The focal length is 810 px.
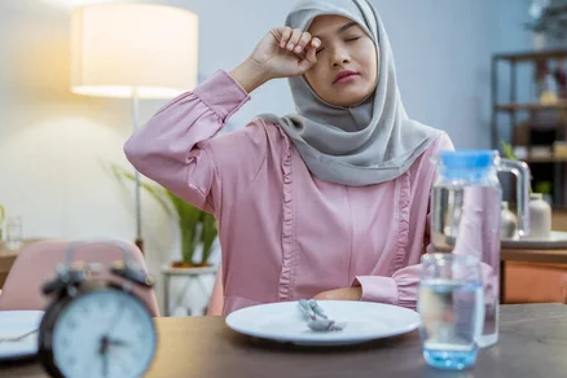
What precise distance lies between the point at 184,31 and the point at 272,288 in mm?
1561

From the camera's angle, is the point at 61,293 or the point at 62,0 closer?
the point at 61,293

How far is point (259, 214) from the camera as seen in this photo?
1.68m

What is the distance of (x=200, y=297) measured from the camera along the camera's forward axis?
3.30 metres

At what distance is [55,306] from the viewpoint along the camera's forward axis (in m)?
0.72

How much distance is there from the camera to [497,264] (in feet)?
3.03

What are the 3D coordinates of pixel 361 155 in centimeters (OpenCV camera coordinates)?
(16, -7, 168)

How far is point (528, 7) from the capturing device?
7454mm

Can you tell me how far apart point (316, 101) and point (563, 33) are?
6.20 m

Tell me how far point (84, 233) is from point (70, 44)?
0.74 meters

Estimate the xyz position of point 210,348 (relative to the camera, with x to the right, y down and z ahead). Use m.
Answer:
(-0.08, 0.18, 0.94)

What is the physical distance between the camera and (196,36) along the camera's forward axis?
10.1 feet

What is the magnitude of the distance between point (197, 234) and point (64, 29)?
1.03m

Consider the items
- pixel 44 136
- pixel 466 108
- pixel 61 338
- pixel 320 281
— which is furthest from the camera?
pixel 466 108

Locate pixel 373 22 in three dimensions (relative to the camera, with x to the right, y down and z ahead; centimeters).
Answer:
(19, -36, 175)

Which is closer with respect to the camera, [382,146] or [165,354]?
[165,354]

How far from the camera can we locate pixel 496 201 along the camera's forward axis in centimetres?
92

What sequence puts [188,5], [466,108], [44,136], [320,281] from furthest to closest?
[466,108] → [188,5] → [44,136] → [320,281]

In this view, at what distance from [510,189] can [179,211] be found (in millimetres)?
1352

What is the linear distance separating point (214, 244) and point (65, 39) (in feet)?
3.75

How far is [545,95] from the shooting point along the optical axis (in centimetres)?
658

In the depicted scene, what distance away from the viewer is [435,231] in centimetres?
105
